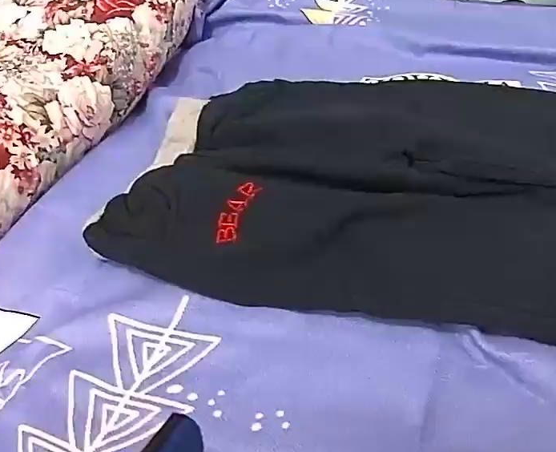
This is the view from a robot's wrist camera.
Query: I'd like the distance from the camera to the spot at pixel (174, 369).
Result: 29.2 centimetres.
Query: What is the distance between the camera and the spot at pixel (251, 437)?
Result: 24.2 centimetres.
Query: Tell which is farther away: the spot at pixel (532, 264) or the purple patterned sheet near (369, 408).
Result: The spot at pixel (532, 264).
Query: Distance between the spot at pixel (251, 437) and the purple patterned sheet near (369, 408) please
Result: 6.5 centimetres.
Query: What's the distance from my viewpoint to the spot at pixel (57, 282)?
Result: 37.8 centimetres.
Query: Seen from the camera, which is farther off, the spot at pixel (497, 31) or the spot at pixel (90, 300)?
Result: The spot at pixel (497, 31).
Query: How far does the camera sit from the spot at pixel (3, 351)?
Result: 33.0 centimetres.
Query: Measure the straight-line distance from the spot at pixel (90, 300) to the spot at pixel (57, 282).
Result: 4.7 centimetres.
